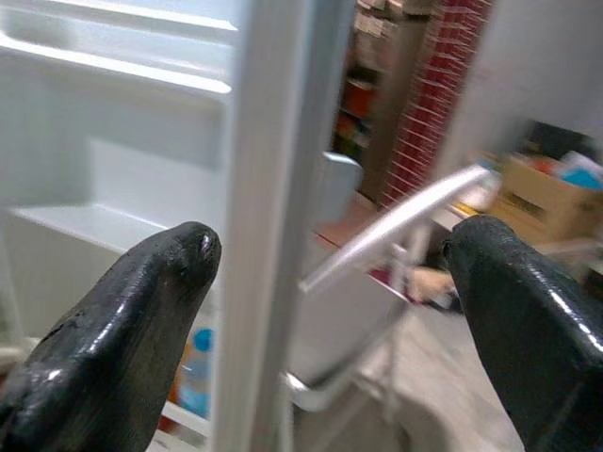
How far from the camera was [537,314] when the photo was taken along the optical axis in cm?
6.6

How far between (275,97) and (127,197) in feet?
0.888

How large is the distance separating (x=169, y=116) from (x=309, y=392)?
0.451 meters

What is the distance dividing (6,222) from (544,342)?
59.4 centimetres

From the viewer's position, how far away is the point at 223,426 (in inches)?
18.74

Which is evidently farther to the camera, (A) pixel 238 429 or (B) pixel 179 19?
(A) pixel 238 429

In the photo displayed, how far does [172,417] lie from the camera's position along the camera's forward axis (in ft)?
1.699

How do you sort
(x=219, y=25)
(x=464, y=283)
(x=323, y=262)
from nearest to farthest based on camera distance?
(x=464, y=283) < (x=219, y=25) < (x=323, y=262)

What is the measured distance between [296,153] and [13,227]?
394 mm

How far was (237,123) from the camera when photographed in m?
0.313

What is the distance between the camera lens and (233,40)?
0.314m

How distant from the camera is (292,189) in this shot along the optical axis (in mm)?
393

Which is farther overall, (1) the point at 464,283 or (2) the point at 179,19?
(2) the point at 179,19

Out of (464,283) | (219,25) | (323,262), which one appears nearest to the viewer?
(464,283)

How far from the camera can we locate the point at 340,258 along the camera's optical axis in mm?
452

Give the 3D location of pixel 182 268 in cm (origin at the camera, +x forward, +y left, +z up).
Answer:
(8.0, 2.5, -1.0)

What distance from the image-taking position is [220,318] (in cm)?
39.0

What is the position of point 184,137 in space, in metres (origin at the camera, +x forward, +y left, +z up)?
(0.424, 0.132, 0.095)

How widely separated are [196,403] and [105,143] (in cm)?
36.0

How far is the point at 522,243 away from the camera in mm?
81

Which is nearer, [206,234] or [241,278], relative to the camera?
[206,234]

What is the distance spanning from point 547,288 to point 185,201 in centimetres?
43.3

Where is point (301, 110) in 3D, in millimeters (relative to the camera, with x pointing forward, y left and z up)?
(360, 0, 106)
